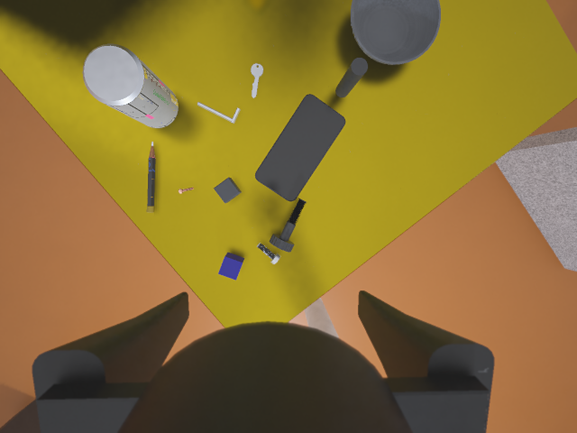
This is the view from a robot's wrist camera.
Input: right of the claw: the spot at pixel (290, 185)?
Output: Yes.
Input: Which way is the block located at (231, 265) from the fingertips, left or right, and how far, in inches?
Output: Left 3 in.
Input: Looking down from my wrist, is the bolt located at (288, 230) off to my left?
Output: No.
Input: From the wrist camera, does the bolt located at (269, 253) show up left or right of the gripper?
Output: Left.
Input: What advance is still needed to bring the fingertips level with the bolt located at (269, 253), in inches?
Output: 12 in.
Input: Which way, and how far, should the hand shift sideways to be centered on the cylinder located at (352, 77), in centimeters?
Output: Right 10 cm.
